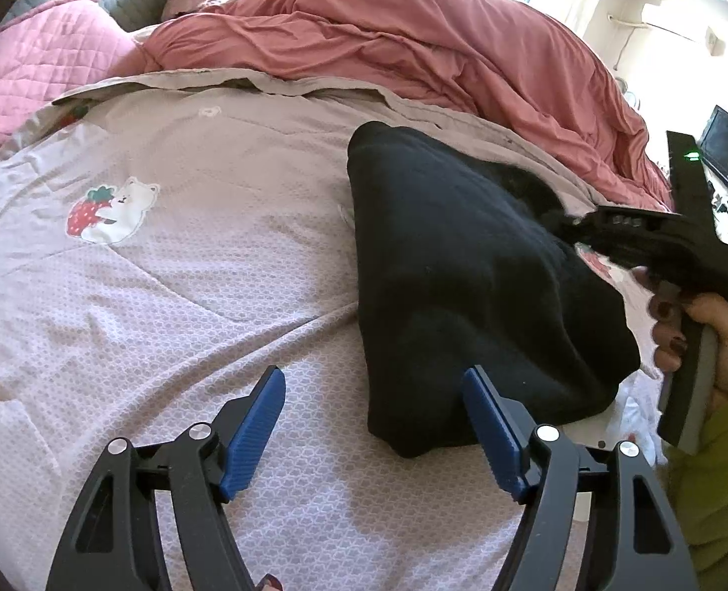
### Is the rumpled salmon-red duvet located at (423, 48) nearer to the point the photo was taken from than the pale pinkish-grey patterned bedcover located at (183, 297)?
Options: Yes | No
No

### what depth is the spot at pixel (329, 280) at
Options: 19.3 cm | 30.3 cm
19.3 cm

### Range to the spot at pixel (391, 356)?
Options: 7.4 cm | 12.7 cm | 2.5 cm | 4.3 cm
12.7 cm

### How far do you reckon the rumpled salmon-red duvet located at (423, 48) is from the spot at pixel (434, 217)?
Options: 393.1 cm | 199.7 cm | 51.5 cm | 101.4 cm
51.5 cm

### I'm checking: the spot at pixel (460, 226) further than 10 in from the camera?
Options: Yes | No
No

